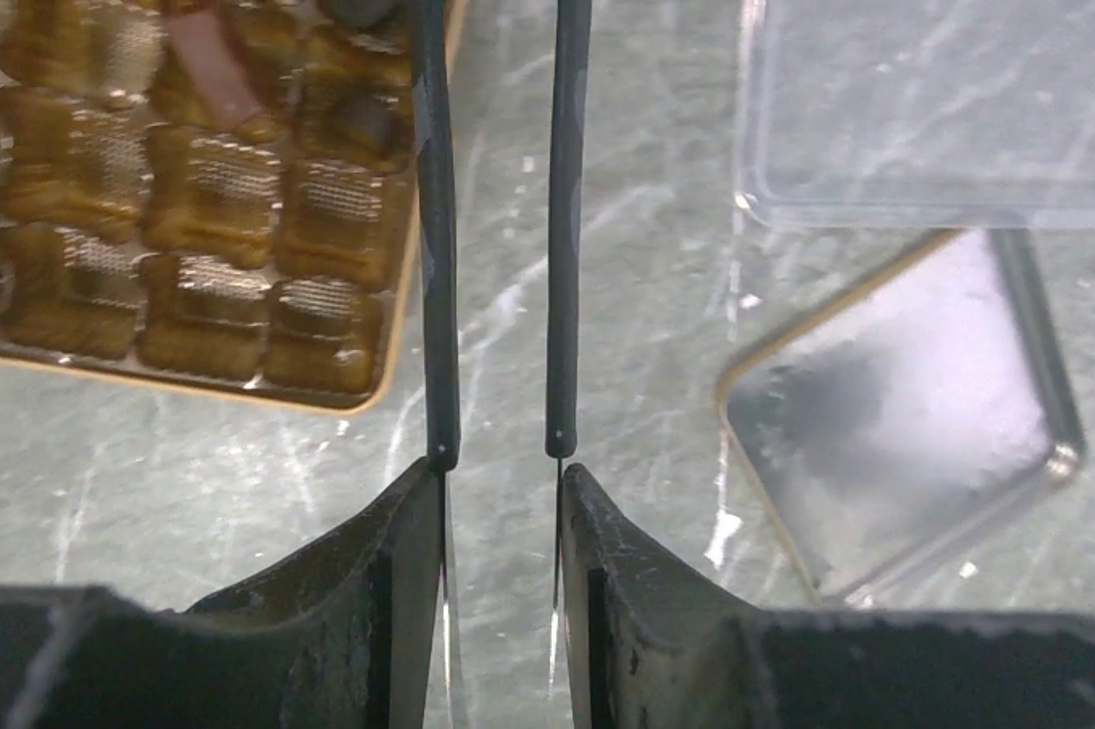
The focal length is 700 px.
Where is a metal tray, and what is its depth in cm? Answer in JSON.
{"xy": [897, 407], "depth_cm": 38.2}
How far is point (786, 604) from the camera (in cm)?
42.9
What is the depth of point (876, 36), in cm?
31.6
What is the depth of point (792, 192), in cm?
33.1
